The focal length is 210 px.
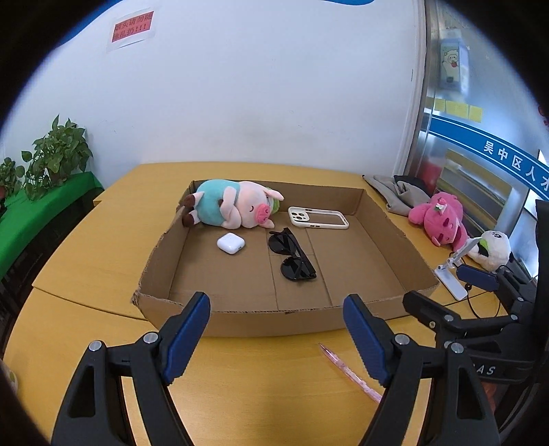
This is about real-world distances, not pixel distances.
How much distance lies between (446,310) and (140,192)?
757 millimetres

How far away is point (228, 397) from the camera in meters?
0.191

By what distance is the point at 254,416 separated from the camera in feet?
0.572

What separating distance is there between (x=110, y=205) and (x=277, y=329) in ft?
1.976

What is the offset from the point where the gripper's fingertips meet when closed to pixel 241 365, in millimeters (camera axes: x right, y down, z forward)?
(-44, 125, 97)

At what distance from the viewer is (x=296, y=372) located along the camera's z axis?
227mm

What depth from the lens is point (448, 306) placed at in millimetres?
322

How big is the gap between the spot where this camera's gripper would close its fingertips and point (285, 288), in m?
0.209

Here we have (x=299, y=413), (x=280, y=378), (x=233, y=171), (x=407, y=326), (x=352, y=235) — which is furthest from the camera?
(x=233, y=171)

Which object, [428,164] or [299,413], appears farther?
[428,164]

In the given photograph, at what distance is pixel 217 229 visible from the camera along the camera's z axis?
0.440m

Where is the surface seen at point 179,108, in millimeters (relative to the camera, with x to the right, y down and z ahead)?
(-413, -552, 708)

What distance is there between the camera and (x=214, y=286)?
31.8cm

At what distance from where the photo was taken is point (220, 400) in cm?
18.6

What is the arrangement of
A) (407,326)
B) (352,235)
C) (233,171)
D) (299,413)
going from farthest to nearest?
1. (233,171)
2. (352,235)
3. (407,326)
4. (299,413)

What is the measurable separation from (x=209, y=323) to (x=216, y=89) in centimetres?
86.6

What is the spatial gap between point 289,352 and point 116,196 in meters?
0.680

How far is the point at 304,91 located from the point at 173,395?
1.000m

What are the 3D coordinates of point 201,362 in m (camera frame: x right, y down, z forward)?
(-0.094, 0.158, 0.222)

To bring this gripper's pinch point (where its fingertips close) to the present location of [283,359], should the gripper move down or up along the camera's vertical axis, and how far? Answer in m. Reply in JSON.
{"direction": "down", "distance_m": 0.122}

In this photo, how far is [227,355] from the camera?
0.237 m

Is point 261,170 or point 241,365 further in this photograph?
point 261,170

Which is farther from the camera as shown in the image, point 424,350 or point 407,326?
point 407,326

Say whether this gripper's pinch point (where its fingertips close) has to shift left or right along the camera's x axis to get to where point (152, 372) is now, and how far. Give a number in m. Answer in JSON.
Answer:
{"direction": "left", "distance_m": 0.043}

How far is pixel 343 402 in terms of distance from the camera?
0.629ft

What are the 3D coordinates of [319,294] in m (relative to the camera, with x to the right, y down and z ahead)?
(0.072, 0.091, 0.332)

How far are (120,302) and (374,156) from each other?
1117mm
